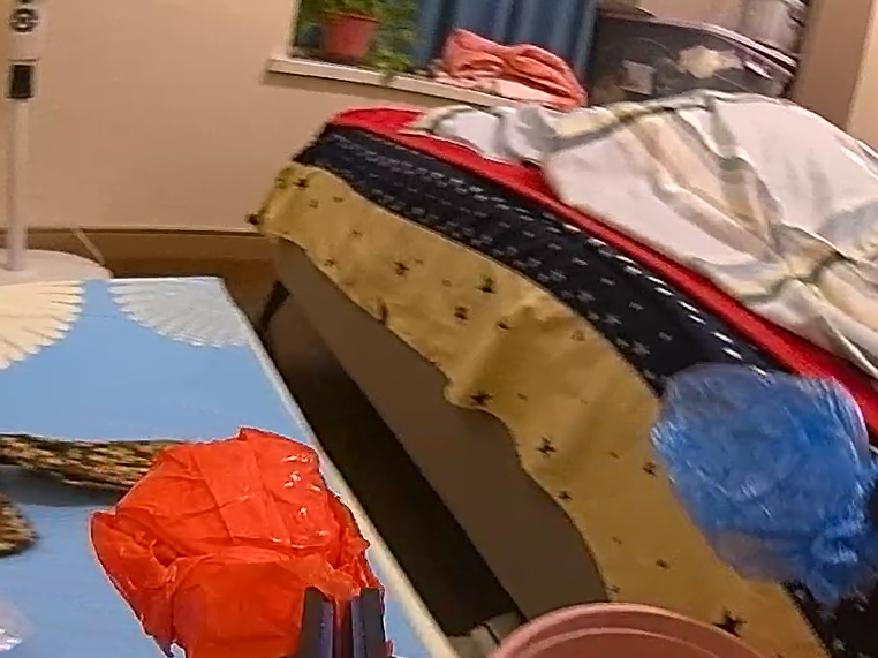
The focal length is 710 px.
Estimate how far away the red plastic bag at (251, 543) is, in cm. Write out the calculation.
Physical size ~ 5.3 cm
Edges: (139, 619), (330, 492)
Apparent size = sqrt((330 - 139)**2 + (619 - 492)**2) = 229 px
Depth = focal length * physical size / apparent size = 710 * 5.3 / 229 = 16.4 cm
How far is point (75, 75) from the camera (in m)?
1.274
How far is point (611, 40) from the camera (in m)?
2.166
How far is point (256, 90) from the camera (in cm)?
145.4
